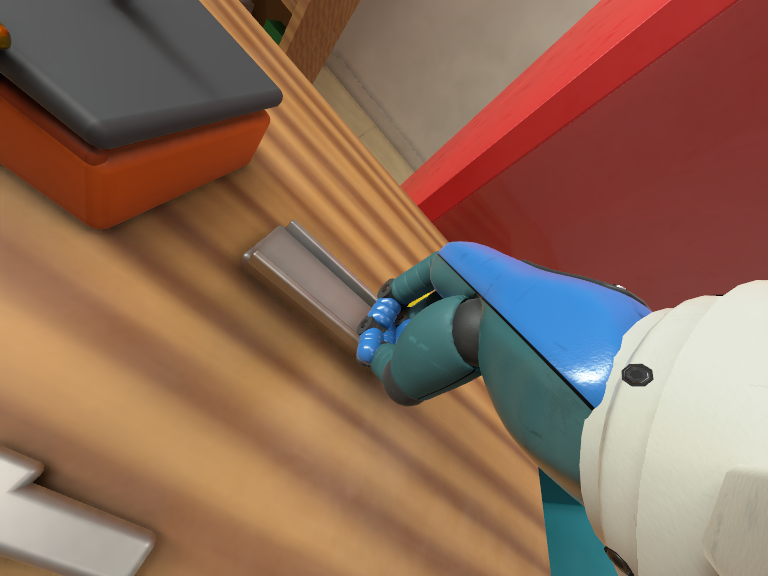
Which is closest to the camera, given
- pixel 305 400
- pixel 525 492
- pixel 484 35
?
pixel 305 400

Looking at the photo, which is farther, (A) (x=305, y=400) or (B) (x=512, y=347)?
(A) (x=305, y=400)

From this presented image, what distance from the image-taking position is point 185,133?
0.136 meters

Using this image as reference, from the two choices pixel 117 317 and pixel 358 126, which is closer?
pixel 117 317

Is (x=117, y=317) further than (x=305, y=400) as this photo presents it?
No

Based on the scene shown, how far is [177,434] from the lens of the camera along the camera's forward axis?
4.90 inches

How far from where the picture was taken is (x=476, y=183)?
55.7cm

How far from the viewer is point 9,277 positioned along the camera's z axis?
0.110 metres

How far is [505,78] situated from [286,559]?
2692mm

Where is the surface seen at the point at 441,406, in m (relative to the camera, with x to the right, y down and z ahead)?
(0.055, 0.113, 0.256)

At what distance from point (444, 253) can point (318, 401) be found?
126 mm

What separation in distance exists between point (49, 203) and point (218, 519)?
0.168 m

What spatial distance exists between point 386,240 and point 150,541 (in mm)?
275

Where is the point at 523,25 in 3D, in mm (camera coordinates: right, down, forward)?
(937, -1762, 1809)

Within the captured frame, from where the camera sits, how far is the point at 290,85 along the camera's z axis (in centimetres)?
31.3

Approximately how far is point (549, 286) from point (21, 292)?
0.196 meters

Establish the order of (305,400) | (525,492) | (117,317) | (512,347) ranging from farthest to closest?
(525,492), (305,400), (117,317), (512,347)

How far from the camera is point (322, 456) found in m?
0.164

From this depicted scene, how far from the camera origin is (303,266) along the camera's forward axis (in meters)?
0.197

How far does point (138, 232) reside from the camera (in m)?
0.148

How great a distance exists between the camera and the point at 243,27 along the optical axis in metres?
0.298

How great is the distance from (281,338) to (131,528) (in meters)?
0.099

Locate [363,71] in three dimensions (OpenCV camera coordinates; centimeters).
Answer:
(-16.9, -178.4, 222.0)
